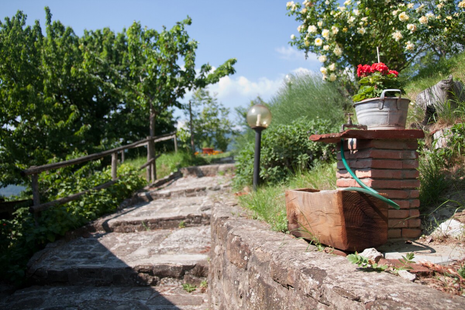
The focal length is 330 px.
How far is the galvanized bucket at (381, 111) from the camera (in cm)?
220.7
